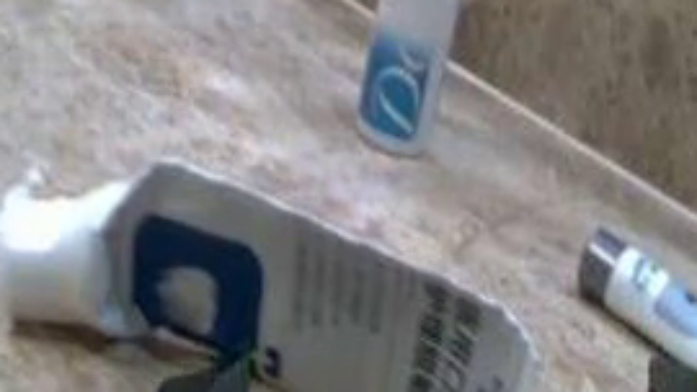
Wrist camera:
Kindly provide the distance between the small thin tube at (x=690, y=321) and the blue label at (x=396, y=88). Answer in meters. 0.16
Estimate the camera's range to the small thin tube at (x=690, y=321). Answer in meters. 0.33
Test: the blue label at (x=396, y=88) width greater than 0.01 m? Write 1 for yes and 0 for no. 1
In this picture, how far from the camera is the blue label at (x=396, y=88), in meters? 0.41
